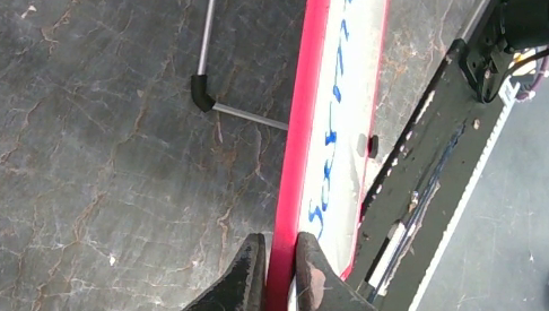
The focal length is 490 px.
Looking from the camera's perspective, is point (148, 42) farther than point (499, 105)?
No

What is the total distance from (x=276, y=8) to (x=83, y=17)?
5.70 inches

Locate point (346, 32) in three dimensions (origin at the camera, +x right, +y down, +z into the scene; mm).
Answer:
(25, -43, 172)

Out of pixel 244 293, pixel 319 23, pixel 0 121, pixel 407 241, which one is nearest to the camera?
pixel 244 293

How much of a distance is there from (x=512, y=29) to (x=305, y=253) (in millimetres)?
515

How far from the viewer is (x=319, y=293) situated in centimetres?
9.8

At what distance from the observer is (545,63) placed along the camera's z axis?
62.4 centimetres

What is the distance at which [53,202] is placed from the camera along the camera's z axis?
0.283m

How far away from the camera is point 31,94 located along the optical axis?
276 millimetres

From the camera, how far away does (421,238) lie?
19.23 inches

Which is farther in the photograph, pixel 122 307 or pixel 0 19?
pixel 122 307

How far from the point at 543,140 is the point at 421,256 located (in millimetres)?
299

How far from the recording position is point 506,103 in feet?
1.933

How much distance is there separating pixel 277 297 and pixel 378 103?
0.374 m

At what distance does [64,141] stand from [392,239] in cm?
30.8

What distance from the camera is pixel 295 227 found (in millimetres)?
130

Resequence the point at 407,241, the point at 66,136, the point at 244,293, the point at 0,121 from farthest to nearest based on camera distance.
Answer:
the point at 407,241 → the point at 66,136 → the point at 0,121 → the point at 244,293

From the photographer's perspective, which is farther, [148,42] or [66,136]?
[148,42]

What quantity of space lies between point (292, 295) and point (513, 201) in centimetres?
59.0

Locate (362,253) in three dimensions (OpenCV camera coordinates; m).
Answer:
(0.080, 0.090, 0.441)

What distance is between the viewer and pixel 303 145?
13.2 cm

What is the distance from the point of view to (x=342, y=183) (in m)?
0.216

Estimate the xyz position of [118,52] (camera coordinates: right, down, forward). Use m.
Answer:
(-0.096, -0.063, 0.306)
